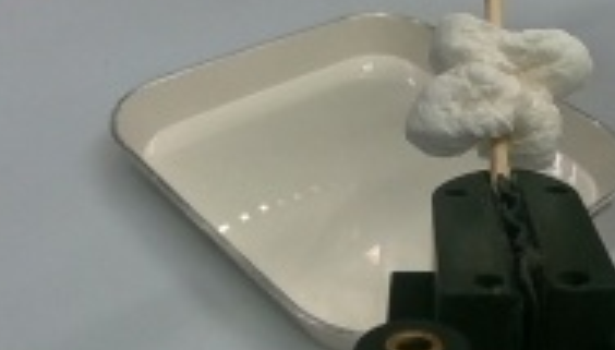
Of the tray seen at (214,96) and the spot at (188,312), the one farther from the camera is the tray seen at (214,96).
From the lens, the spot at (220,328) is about 8.5 in away.
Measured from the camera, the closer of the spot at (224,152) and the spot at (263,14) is the spot at (224,152).
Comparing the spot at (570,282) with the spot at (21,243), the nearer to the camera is the spot at (570,282).
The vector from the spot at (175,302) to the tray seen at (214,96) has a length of 4.0 in.
